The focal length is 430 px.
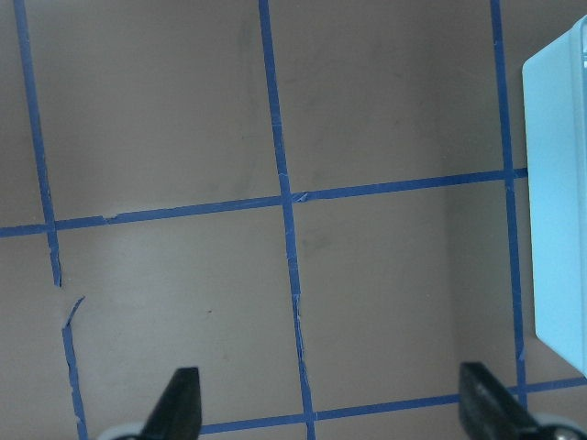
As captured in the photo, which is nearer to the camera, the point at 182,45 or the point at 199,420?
the point at 199,420

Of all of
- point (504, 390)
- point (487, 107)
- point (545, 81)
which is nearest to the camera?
point (504, 390)

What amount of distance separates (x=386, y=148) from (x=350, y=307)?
0.174m

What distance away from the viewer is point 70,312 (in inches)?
17.83

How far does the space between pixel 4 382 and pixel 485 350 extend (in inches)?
20.72

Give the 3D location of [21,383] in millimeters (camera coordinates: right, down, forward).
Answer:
(-296, 177, 458)

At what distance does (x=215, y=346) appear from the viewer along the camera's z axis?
461 mm

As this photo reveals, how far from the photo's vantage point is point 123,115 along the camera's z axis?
43.5 centimetres

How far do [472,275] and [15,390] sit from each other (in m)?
0.511

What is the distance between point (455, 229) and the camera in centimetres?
45.7

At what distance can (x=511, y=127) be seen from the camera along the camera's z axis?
1.470 ft

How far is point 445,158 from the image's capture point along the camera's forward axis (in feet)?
1.474

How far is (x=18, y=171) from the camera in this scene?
0.438m

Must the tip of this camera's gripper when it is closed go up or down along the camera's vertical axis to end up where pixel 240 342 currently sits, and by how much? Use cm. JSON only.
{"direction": "down", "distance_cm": 7.5}

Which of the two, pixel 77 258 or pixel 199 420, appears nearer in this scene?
pixel 199 420

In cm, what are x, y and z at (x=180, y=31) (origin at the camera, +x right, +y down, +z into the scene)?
(-11.6, -19.0, 42.9)

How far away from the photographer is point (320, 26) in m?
0.433

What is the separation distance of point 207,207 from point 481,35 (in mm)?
334

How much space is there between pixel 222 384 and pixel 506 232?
1.145 ft

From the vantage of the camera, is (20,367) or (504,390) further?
(20,367)

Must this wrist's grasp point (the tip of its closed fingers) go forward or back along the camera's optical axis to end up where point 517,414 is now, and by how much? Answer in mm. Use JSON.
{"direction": "back", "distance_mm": 49}

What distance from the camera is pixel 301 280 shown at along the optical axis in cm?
45.7

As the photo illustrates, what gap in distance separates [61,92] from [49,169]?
7.9cm

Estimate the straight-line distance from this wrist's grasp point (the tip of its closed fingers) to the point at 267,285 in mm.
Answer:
300

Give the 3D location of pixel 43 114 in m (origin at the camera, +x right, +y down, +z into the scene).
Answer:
(-0.256, -0.108, 0.433)

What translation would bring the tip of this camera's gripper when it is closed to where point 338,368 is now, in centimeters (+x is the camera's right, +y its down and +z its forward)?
(3.6, 10.6, 30.7)

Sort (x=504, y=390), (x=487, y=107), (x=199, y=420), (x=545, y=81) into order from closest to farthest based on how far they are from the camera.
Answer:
(x=504, y=390)
(x=199, y=420)
(x=545, y=81)
(x=487, y=107)
